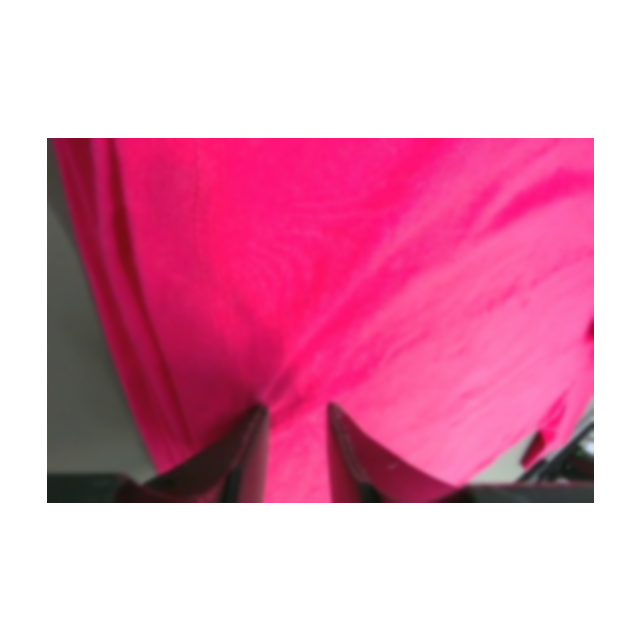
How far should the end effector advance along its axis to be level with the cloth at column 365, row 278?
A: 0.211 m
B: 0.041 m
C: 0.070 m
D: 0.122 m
B: 0.041 m
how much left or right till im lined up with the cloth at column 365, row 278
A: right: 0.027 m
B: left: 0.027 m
A: right: 0.027 m
